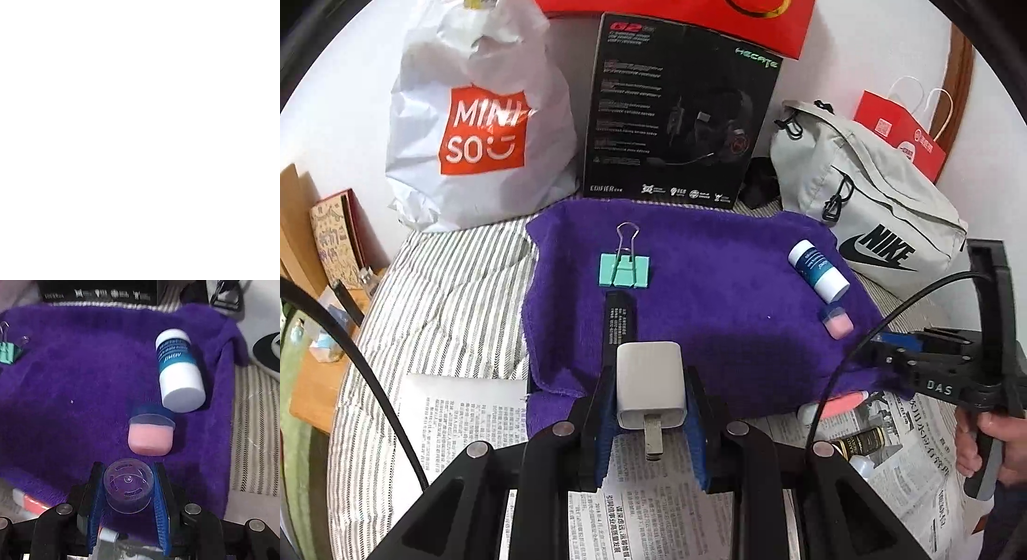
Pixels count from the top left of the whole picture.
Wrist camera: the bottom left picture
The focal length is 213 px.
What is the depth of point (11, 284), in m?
0.276
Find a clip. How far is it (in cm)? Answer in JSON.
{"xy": [5, 352], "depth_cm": 23.7}
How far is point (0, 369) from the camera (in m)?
0.239
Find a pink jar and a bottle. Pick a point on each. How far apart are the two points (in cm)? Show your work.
Pink jar: at (151, 433), depth: about 15.4 cm
Bottle: at (180, 371), depth: about 16.2 cm
Gap in the image plane: about 5.4 cm
Depth gap = 16.2 - 15.4 = 0.8 cm
Distance = sqrt(gap in the image plane^2 + depth gap^2) = sqrt(5.4^2 + 0.8^2) = 5.5 cm
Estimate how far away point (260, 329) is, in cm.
16.3
